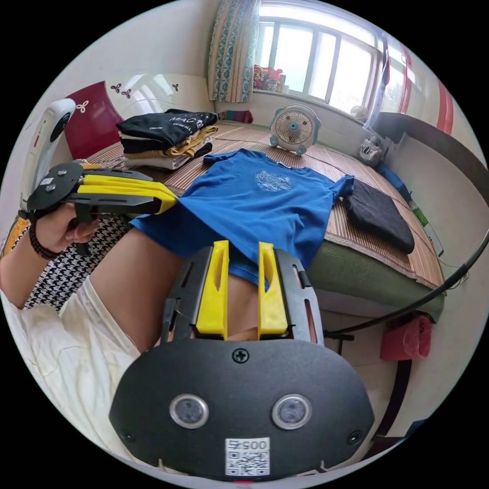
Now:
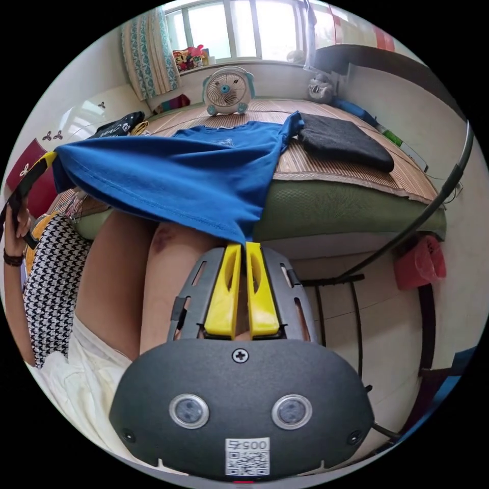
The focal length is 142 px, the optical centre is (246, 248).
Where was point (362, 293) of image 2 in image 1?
[347, 353]
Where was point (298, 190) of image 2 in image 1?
[332, 251]
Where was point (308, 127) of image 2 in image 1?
[355, 194]
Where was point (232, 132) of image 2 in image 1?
[290, 172]
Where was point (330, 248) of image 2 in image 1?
[334, 304]
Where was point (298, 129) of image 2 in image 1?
[347, 193]
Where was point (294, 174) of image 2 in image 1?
[333, 236]
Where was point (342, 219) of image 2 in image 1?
[356, 285]
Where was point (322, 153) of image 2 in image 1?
[361, 225]
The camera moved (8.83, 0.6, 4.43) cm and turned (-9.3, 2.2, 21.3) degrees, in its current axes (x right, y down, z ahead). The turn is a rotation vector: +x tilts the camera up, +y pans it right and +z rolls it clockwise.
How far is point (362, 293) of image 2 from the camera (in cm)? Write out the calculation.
Match in image 1: (347, 353)
Lens distortion: too large to triangulate
Depth ≈ 72.1 cm
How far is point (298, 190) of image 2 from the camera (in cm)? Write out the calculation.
Match in image 1: (332, 251)
Lens distortion: too large to triangulate
Depth ≈ 35.4 cm
